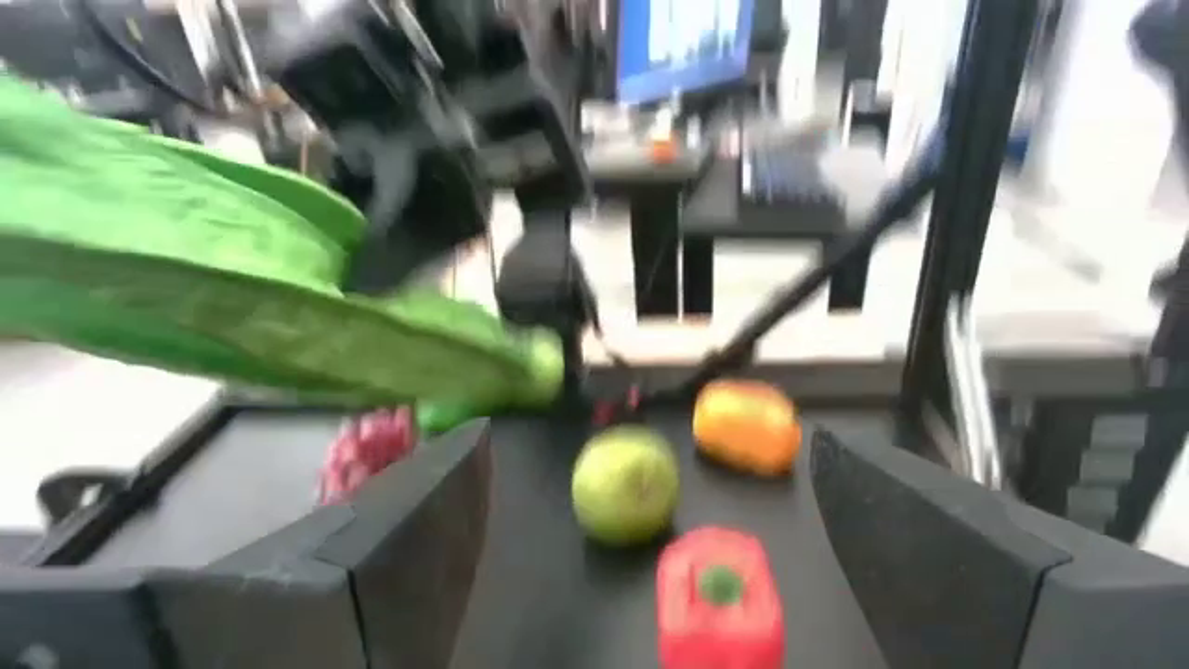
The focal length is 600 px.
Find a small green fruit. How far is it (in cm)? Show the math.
Location: (625, 489)
Opposite edges: (573, 485), (679, 485)
Size in the image = 679 - 573 = 106 px
Real size ≈ 7.6 cm
Distance = focal length · real size / size in the image = 600 · 7.6 / 106 = 43.0 cm
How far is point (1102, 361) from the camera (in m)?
0.57
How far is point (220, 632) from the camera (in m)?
0.04
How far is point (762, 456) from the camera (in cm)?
49.1
